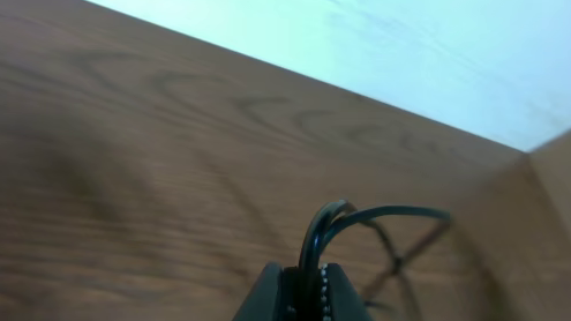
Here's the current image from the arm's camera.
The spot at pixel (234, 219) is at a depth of 16.6 inches.
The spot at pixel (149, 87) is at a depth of 17.7 inches.
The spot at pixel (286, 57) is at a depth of 23.3 inches.
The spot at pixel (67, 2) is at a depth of 17.5 inches.
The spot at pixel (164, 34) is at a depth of 19.9 inches.
